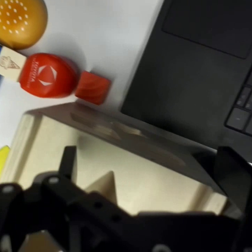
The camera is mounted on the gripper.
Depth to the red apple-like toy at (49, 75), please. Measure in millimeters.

Approx. 256 millimeters

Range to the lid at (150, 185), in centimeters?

Approx. 16 centimeters

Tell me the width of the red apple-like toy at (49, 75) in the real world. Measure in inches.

Approx. 2 inches

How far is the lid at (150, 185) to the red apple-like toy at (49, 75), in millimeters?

Approx. 151 millimeters

